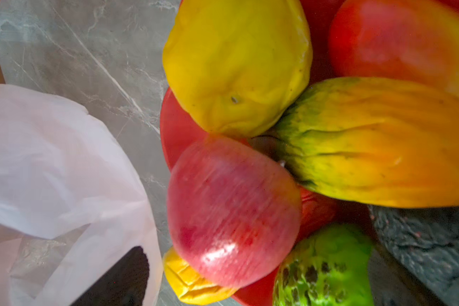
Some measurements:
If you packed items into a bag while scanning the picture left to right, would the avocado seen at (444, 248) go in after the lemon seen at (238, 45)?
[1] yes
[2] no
1
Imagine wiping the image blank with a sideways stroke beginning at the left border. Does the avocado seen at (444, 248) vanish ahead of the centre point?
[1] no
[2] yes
1
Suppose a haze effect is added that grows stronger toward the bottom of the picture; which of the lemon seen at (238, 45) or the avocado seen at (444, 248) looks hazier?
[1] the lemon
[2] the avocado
2
